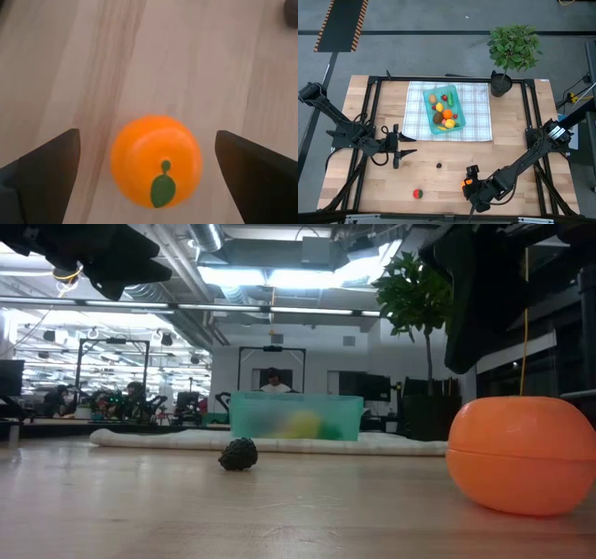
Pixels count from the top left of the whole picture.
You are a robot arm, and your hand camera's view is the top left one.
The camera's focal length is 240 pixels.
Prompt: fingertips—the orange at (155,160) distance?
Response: It's 1.5 cm.

